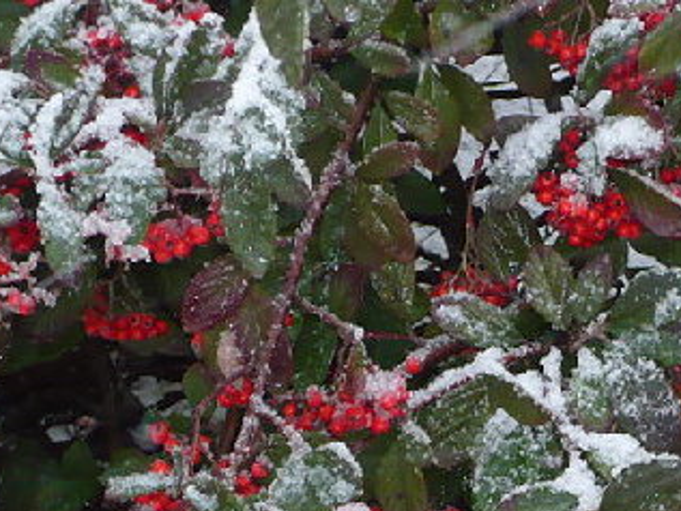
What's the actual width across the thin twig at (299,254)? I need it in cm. About 0.5 cm across.
